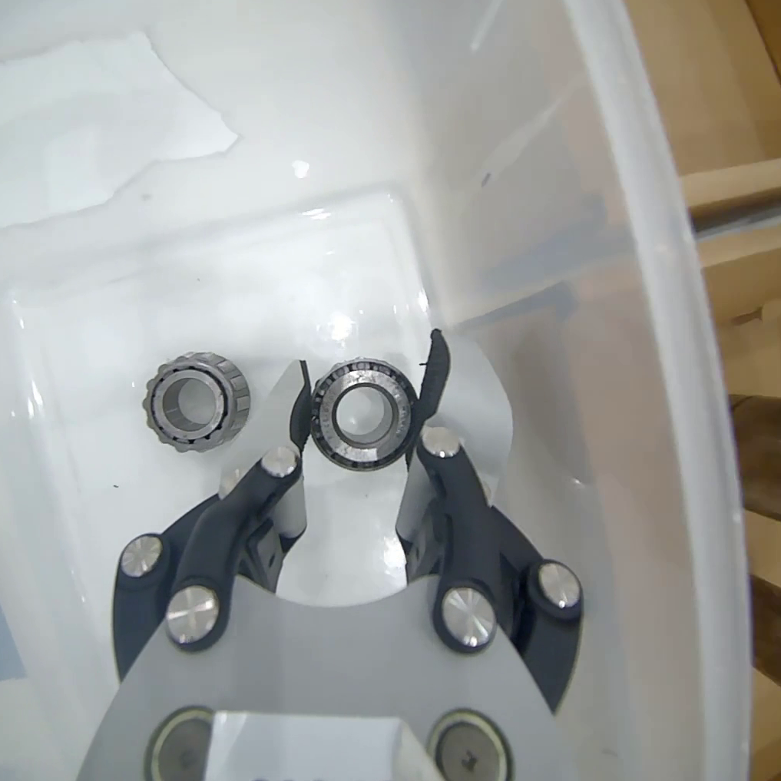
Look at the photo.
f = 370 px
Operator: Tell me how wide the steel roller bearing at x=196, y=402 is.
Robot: 3.7 centimeters
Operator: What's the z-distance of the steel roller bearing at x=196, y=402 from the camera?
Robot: 14.3 centimeters
